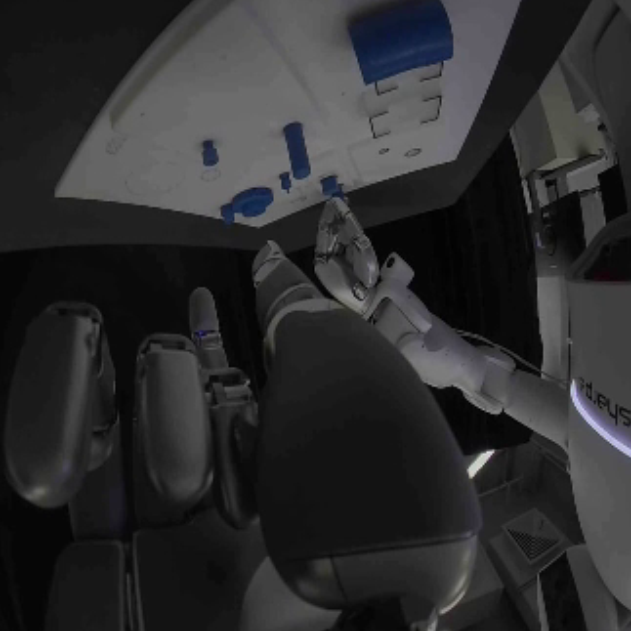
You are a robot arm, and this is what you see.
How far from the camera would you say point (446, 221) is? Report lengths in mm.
1334
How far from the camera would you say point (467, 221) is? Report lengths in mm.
1315
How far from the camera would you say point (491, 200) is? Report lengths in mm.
1278
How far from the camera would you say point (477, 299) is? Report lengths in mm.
1318
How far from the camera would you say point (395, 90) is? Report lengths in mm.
185
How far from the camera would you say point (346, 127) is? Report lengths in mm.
253
